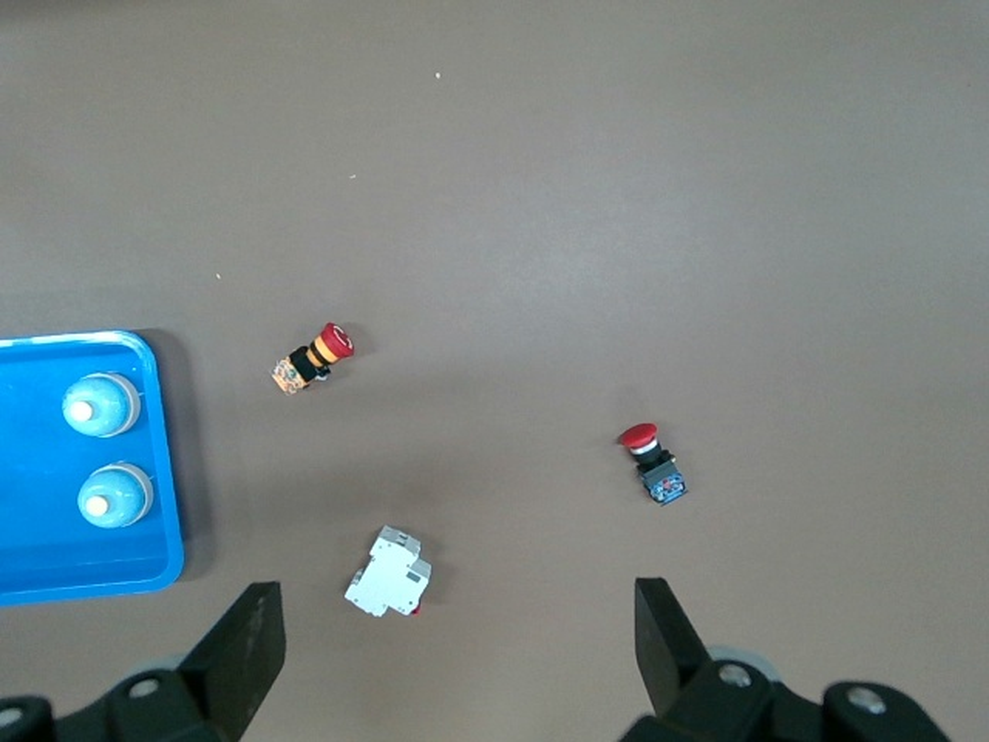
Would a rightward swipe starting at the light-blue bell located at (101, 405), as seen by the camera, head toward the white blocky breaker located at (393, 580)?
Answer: Yes.
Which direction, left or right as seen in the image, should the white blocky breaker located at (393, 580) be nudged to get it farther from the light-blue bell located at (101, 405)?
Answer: Right.
